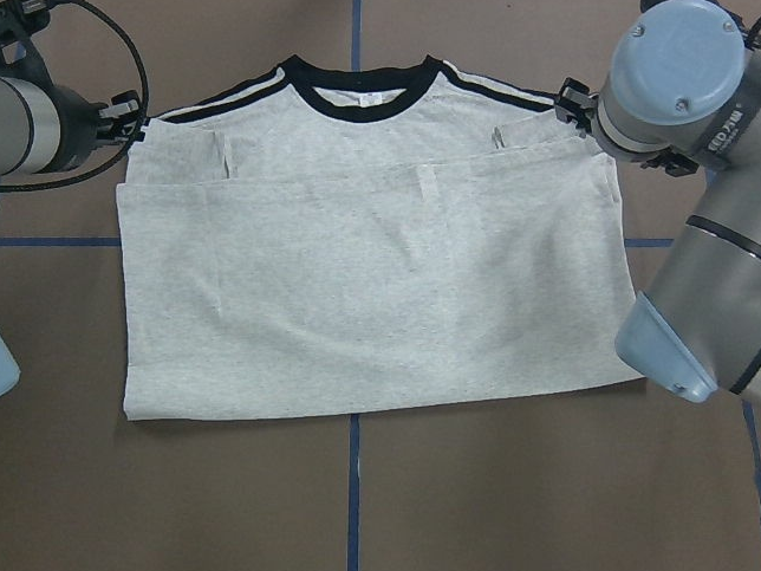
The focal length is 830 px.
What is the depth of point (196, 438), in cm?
81.9
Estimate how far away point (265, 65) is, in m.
0.982
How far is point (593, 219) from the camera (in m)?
0.888
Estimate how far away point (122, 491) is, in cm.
80.0
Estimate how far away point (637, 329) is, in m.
0.573
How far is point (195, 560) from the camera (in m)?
0.780
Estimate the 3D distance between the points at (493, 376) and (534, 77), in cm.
38.7
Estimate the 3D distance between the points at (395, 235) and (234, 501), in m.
0.325
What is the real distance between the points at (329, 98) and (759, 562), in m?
0.669
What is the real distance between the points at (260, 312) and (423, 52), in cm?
38.4
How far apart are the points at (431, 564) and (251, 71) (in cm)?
60.1
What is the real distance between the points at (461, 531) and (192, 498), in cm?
26.1
